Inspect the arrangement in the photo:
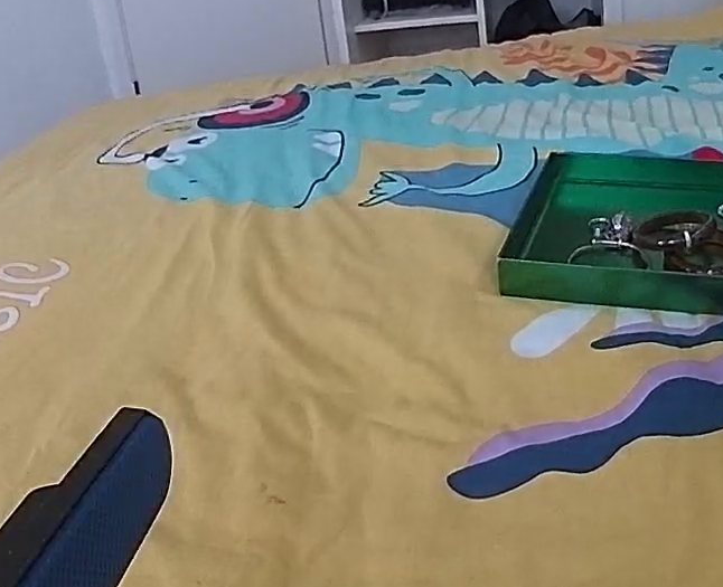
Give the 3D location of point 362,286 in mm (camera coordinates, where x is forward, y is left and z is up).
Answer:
(587, 0, 6)

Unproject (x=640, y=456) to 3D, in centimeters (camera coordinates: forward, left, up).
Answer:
(37.2, -15.9, -9.9)

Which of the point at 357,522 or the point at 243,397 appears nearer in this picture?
the point at 357,522

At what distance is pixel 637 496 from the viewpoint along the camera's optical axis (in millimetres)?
352

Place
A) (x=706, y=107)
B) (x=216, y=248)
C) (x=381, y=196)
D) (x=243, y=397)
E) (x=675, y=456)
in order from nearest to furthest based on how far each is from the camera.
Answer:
(x=675, y=456), (x=243, y=397), (x=216, y=248), (x=381, y=196), (x=706, y=107)

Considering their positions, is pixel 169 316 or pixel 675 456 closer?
pixel 675 456

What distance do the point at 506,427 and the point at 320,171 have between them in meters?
0.47

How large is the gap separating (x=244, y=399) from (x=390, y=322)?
0.427 feet

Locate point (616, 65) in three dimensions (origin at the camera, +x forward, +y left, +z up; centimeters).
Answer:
(104.3, -41.9, 37.6)

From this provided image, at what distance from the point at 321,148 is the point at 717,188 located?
19.82 inches

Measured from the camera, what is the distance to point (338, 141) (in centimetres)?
91.0

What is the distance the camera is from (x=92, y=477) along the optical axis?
0.306 ft

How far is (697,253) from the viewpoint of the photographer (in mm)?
541

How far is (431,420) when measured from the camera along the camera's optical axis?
44.5 cm

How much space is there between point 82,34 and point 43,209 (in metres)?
1.91

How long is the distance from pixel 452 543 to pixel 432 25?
168.8 cm

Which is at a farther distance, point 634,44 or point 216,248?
point 634,44

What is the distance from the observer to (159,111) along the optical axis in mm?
1282

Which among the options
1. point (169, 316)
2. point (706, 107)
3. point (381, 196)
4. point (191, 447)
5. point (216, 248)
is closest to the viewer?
point (191, 447)

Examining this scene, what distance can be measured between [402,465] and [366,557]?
74 millimetres

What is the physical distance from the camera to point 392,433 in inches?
17.36

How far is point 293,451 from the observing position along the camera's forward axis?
1.437 ft

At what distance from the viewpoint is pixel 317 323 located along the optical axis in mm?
554
